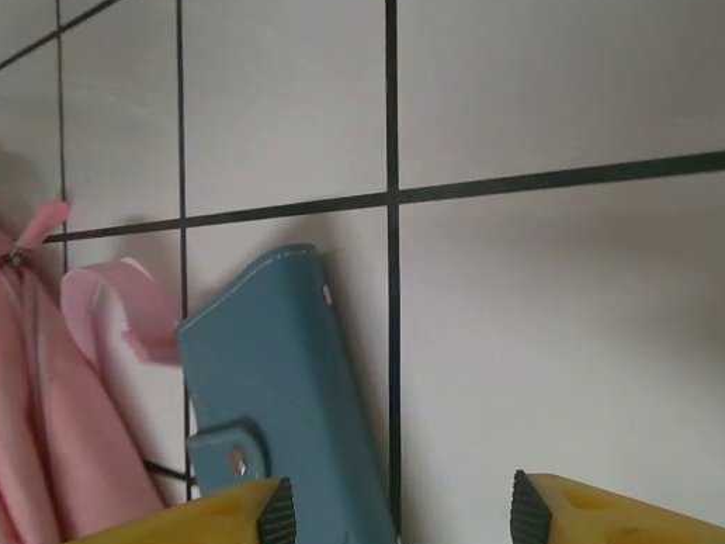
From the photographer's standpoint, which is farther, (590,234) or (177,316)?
(177,316)

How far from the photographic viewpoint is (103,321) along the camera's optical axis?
256 millimetres

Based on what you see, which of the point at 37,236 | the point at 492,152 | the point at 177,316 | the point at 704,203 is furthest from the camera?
the point at 37,236

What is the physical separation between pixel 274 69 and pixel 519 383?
0.417 ft

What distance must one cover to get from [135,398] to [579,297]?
0.635ft

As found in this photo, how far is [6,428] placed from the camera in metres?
0.229

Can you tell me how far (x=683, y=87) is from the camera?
0.111 m

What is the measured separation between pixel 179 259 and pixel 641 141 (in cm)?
16.9

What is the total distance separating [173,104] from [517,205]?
0.494 feet

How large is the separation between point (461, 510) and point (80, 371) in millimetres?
180

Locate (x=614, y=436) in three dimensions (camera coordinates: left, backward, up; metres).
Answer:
(-0.056, -0.118, -0.036)

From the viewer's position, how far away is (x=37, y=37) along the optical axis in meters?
0.298

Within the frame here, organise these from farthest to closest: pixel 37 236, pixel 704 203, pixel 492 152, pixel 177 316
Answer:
pixel 37 236
pixel 177 316
pixel 492 152
pixel 704 203

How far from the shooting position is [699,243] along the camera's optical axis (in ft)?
0.357

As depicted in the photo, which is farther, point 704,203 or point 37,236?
point 37,236

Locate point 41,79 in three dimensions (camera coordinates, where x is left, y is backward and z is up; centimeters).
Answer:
(16.4, -29.6, 9.8)

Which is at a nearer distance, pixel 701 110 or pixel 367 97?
pixel 701 110

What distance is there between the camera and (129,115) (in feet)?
0.796

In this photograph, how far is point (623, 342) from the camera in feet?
0.385

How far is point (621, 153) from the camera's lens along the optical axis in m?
0.119

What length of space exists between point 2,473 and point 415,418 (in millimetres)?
175

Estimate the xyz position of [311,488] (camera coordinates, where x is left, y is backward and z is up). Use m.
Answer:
(0.014, -0.152, -0.060)

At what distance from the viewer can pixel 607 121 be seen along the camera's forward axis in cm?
12.1
